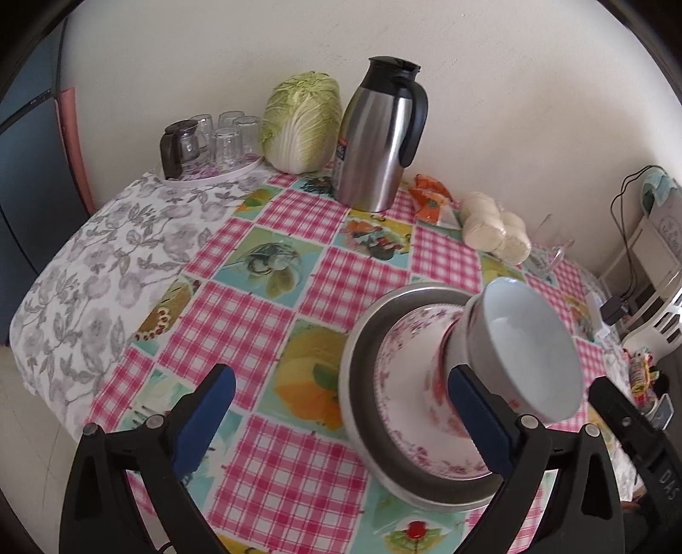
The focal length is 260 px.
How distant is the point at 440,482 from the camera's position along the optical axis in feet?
0.500

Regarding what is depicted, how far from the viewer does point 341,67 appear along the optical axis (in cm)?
40.7

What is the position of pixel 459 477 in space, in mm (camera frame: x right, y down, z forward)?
(96, 147, 154)

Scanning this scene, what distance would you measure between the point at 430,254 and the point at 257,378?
1.015 feet

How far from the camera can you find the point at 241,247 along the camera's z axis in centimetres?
34.4

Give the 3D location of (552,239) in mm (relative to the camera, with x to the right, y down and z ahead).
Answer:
(404, -101, 367)

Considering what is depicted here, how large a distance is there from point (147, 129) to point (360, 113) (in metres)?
0.787

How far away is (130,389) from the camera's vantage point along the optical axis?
7.76 inches

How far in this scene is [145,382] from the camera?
0.684 feet

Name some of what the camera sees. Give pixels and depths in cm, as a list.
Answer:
- pink-checked patchwork tablecloth (273,469): 18.8 cm

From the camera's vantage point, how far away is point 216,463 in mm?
179

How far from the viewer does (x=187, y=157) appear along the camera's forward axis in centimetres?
44.0

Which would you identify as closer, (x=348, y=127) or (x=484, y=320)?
(x=484, y=320)

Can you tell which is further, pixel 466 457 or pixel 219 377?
pixel 466 457

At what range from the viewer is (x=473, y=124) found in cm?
42.9

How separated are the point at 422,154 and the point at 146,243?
0.582m

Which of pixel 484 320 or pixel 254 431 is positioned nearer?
pixel 484 320

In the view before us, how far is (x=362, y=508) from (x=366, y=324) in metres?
0.173
